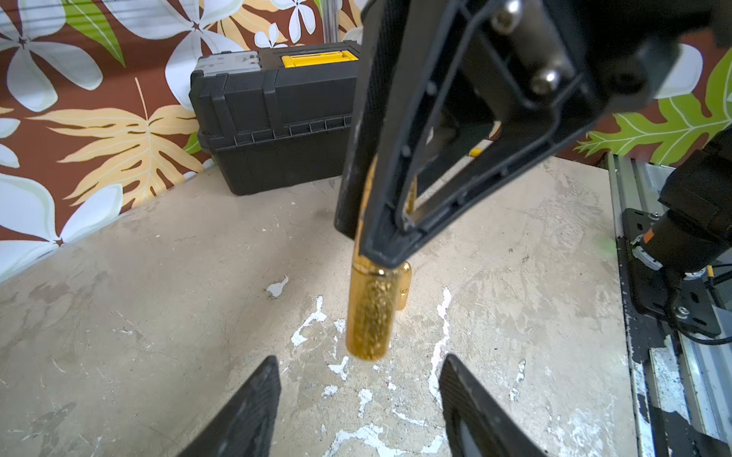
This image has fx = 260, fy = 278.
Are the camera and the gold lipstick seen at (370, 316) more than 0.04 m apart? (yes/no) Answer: Yes.
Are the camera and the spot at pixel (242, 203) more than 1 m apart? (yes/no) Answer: No.
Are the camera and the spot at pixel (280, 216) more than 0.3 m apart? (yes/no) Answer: Yes.
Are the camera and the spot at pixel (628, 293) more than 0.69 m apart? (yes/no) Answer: No.
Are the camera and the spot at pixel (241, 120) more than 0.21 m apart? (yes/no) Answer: Yes.
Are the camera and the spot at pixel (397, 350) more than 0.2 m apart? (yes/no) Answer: Yes.
